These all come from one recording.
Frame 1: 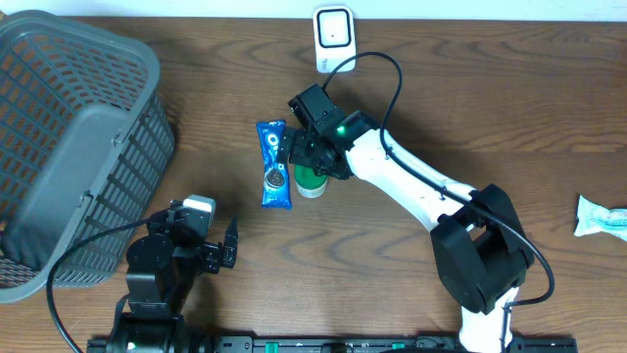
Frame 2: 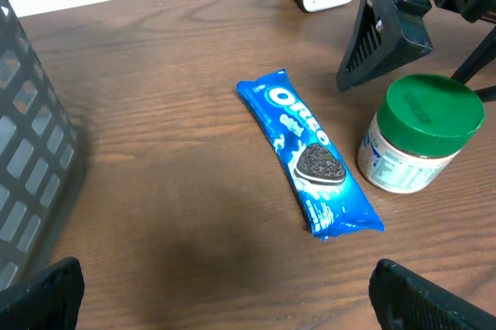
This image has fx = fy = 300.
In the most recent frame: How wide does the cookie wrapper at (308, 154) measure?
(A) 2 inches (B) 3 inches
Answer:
A
